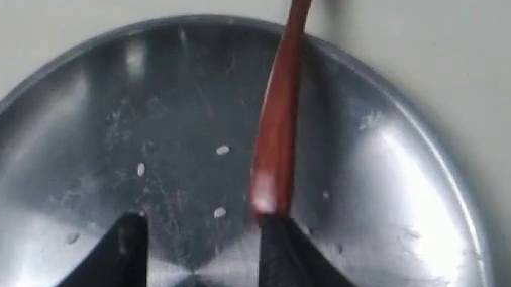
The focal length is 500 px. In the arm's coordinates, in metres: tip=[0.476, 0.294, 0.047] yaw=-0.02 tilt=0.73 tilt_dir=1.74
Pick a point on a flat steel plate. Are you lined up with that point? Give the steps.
Flat steel plate: at (39, 197)
Spot straight below the gripper: (232, 267)
Gap right in the image ≈ -0.074 m
Gap up in the image ≈ 0.025 m
Image right, in the arm's axes = (cos(yaw), sin(yaw)) = (cos(-0.02), sin(-0.02)) = (1.000, -0.020)
Image up, in the arm's axes = (-sin(yaw), cos(yaw)) = (0.020, 1.000)
Move = gap right × image right + gap up × image up = -0.074 × (1.000, -0.020) + 0.025 × (0.020, 1.000) = (-0.073, 0.026) m
Goal = tip + move = (0.476, 0.294) + (-0.073, 0.026) = (0.403, 0.320) m
Length of the move = √((-0.073)² + 0.026²) = 0.077 m
Lined up (within 0.02 m)? 0.077 ≥ 0.02, so no
